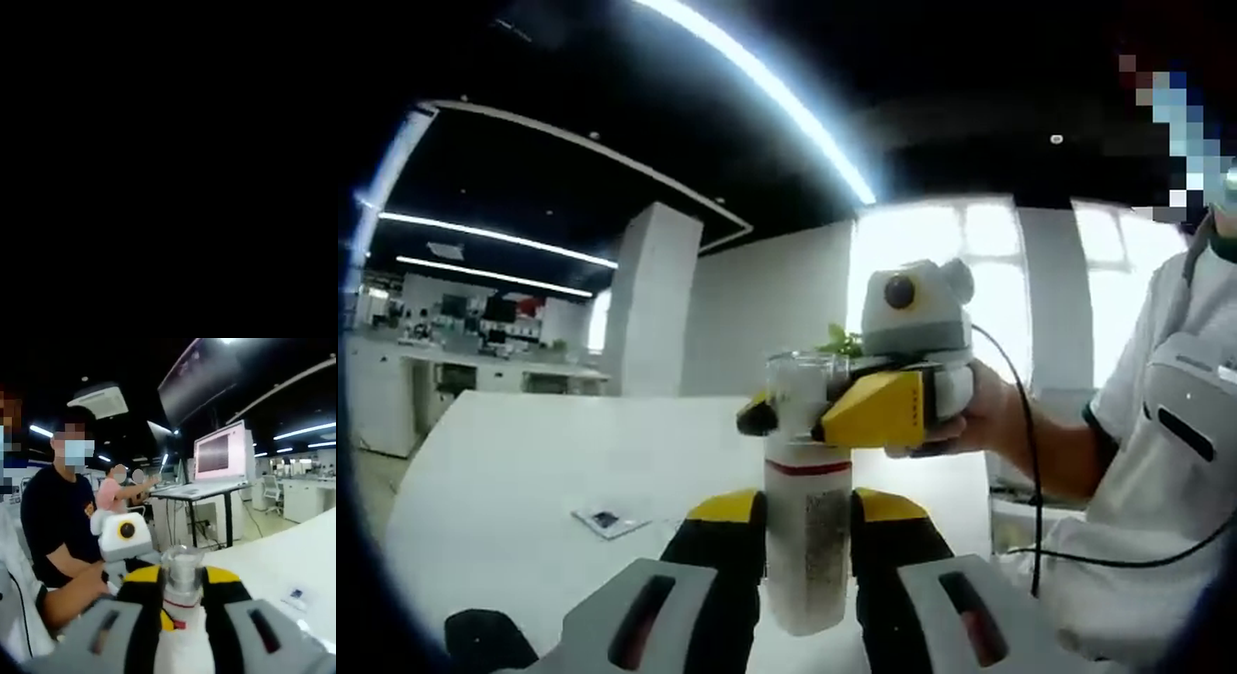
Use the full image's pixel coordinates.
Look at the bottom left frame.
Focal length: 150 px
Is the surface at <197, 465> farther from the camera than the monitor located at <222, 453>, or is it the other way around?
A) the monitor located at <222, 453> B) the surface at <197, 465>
B
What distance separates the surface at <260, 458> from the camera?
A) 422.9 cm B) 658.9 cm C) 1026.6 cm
A
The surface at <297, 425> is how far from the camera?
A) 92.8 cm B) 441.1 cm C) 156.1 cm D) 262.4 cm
D
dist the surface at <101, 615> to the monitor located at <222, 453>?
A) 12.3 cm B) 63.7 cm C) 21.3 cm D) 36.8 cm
B
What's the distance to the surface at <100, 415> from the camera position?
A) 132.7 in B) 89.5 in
B
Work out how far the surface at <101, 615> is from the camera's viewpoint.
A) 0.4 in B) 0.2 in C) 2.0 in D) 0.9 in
C
